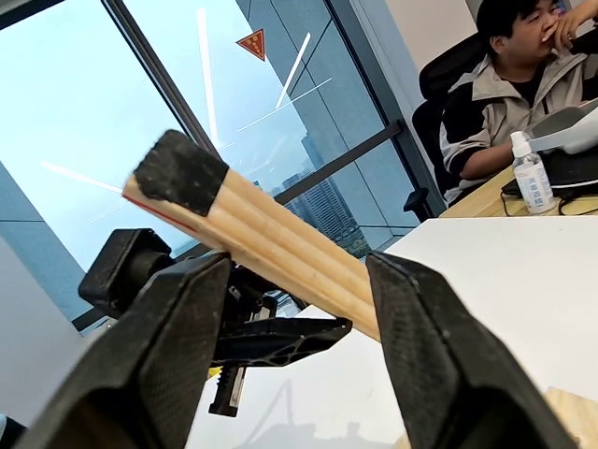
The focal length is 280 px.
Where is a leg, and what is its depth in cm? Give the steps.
Location: (244, 224)
Edges: (249, 268), (283, 208)
Span in pixels = sqrt((283 - 249)^2 + (268 - 208)^2) = 69 px
Actual span ≈ 2.9 cm
Distance = focal length * actual span / span in pixels = 280 * 2.9 / 69 = 11.8 cm
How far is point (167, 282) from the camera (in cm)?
7.0
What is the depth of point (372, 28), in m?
1.56
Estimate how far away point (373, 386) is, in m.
0.34
